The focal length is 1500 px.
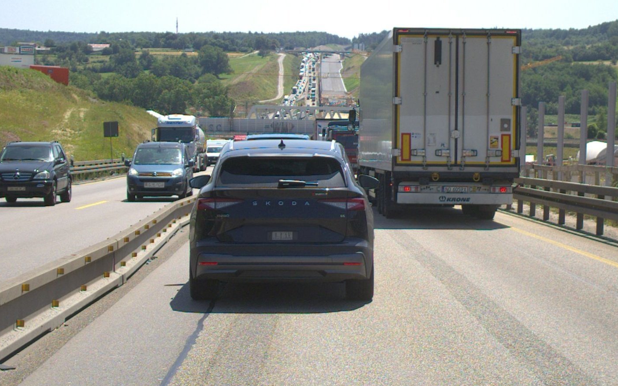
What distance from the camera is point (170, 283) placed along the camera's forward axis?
16.9 metres

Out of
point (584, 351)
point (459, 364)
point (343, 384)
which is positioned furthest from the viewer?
point (584, 351)

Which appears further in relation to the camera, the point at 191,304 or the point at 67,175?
the point at 67,175

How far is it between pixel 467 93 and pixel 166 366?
2015 centimetres

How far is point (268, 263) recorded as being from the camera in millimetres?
13676

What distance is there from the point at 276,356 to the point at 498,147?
19.6 metres

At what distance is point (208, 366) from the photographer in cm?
1059

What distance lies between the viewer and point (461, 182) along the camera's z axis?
35384 millimetres

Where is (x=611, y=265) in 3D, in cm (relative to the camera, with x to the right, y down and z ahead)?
(404, 96, 2012)

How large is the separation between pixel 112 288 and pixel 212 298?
1.31 meters

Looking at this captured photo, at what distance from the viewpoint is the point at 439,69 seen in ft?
98.6

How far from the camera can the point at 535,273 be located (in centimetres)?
1840

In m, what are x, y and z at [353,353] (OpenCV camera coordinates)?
(0.33, 1.20, 11.30)

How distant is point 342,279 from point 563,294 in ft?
11.4

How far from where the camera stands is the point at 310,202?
13776mm

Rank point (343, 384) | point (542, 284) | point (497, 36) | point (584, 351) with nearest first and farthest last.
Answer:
1. point (343, 384)
2. point (584, 351)
3. point (542, 284)
4. point (497, 36)

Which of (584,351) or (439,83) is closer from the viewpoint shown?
(584,351)

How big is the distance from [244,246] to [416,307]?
189 cm

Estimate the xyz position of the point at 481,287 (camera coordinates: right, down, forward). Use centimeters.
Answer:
(193, 105, 1682)

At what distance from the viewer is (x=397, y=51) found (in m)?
33.6

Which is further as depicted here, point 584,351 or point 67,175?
point 67,175

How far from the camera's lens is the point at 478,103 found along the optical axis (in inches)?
1184

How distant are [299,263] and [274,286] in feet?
1.96
